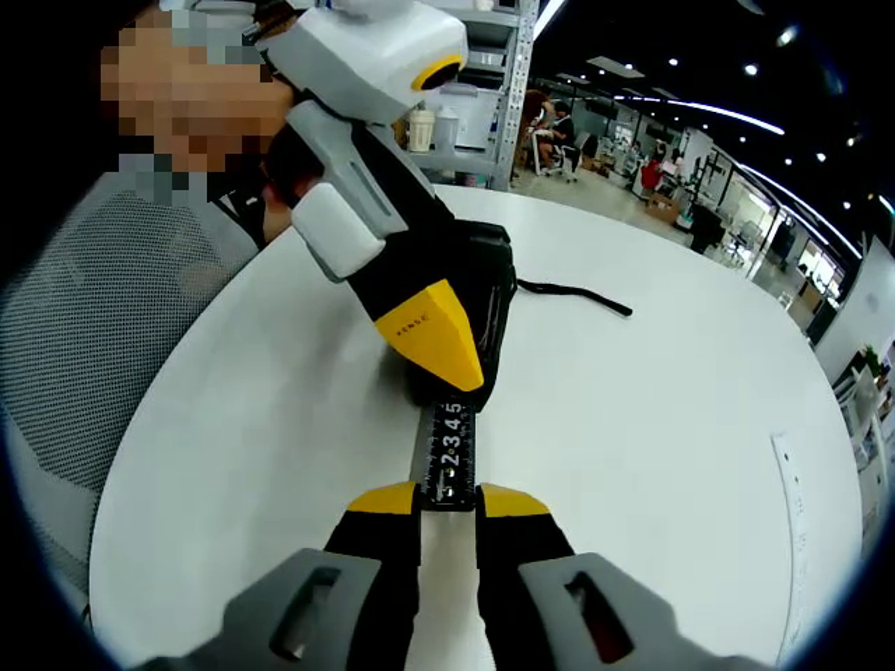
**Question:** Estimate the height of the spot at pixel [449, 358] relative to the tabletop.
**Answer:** about 5.4 cm

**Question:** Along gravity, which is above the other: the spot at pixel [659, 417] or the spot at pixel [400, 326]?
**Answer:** the spot at pixel [400, 326]

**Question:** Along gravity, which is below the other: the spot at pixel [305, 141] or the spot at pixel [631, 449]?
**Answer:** the spot at pixel [631, 449]

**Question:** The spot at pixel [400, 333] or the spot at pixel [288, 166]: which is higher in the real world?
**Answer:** the spot at pixel [288, 166]

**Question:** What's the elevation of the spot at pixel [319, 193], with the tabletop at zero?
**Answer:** about 11.2 cm

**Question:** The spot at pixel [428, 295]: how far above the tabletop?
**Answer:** about 7.7 cm

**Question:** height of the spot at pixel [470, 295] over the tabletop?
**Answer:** about 6.5 cm

